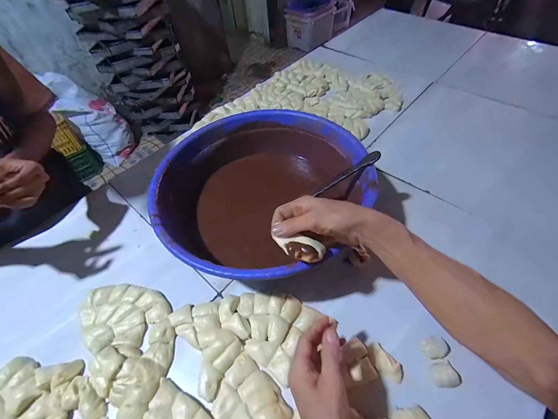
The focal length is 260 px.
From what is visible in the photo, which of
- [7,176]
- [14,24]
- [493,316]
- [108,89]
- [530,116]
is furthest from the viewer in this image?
[108,89]

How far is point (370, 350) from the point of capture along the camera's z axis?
0.436 meters

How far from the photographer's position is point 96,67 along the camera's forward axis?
2110 mm

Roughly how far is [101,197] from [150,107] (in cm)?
171.2

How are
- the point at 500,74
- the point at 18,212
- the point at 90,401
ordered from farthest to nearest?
1. the point at 500,74
2. the point at 18,212
3. the point at 90,401

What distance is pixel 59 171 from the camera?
28.45 inches

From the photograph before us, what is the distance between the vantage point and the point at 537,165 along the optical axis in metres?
0.860

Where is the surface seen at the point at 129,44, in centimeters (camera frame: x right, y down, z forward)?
(-101.2, -111.0, 178.7)

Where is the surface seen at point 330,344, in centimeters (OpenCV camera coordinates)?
(6.5, 17.0, 33.2)

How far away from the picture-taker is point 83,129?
199.6cm

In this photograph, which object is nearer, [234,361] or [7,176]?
[234,361]

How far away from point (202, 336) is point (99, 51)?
2.300m

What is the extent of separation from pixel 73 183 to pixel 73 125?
159.7 cm

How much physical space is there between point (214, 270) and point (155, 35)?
2.092 m

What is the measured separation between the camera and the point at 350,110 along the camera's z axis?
820mm

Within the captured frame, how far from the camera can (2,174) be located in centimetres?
48.5

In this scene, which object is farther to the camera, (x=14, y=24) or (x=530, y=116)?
(x=14, y=24)

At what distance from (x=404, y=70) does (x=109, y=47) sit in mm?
1855

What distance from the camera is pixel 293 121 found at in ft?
2.052

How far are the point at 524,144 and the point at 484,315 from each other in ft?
3.058

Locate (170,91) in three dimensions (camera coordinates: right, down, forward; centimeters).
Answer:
(-85.7, -93.2, 208.9)

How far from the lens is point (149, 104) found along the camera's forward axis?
208.3 cm
